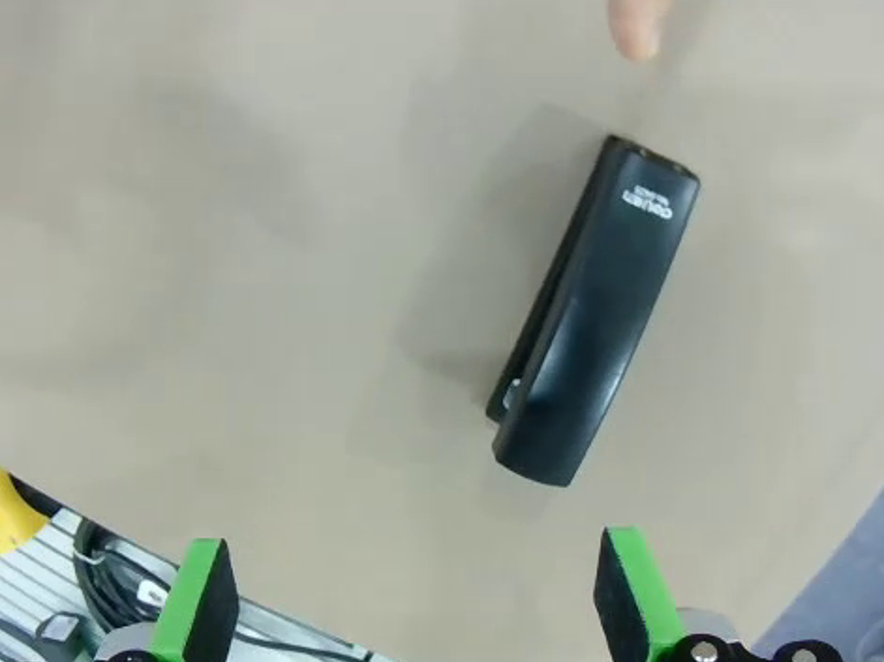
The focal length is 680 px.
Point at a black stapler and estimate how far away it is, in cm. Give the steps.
Location: (603, 282)
Endpoints: (518, 471), (660, 157)
Apparent size = √((660 - 518)² + (471 - 157)²) = 345 px
Real size ≈ 11.4 cm
Depth = focal length · real size / apparent size = 680 · 11.4 / 345 = 22.5 cm
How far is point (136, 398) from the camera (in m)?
0.304
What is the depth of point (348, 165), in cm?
24.8
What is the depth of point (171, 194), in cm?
26.3
